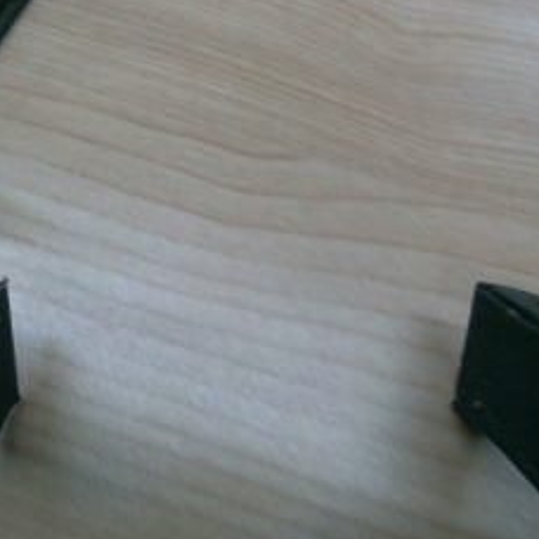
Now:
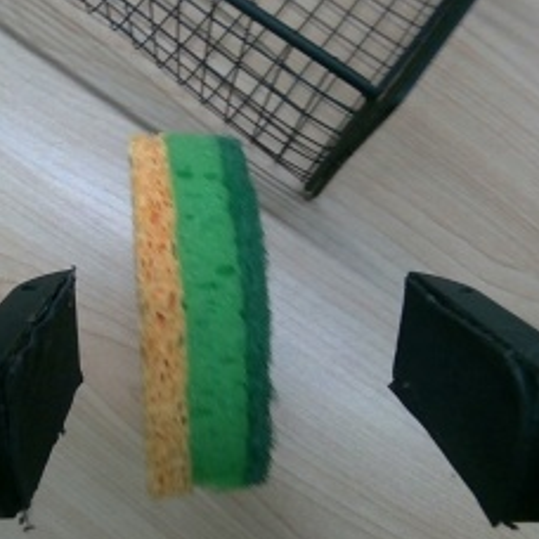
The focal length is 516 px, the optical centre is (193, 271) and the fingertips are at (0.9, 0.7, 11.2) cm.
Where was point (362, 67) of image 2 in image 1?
out of view
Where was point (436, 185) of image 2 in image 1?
[132, 74]
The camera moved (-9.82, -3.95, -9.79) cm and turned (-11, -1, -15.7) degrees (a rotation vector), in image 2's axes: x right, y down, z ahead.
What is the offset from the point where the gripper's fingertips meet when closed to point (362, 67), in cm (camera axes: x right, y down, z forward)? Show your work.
Match in image 1: out of view, so can't triangulate
Estimated depth ≈ 22.4 cm
Right of the camera = (x - centre x) * depth / focal length = (362 - 193) * 22.4 / 516 = 7.3 cm
Down from the camera = (y - centre y) * depth / focal length = (67 - 271) * 22.4 / 516 = -8.9 cm
From the fingertips = (right, down, depth) - fingertips = (7.3, -8.9, 22.4) - (0.9, 0.7, 11.2) = (6.4, -9.6, 11.2) cm
If I closed now, would that point be between the fingertips? no
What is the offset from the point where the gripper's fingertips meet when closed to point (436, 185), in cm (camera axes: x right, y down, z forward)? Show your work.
Match in image 1: (132, 74)
Lens distortion: small
With the camera's turn undone = (132, 74) rotated by (11, 1, 15.7) degrees = (211, -58)
Parallax in y = -58 - 185 = -243 px
Pixels from centre = -58 - 271 = -329 px
Depth = (focal length * move down - pixels from centre * move ahead) / parallax = (516 * (-3.95) - (-329) * (-9.79)) / (-243) = (-2038.2 - 3220.91) / (-243) = -5259.11 / (-243) = 21.6 cm
Right of the camera = (x - centre x) * depth / focal length = (436 - 193) * 21.6 / 516 = 10.2 cm
Down from the camera = (y - centre y) * depth / focal length = (185 - 271) * 21.6 / 516 = -3.6 cm
From the fingertips = (right, down, depth) - fingertips = (10.2, -3.6, 21.6) - (0.9, 0.7, 11.2) = (9.3, -4.3, 10.4) cm
If I closed now, would that point be between the fingertips? no
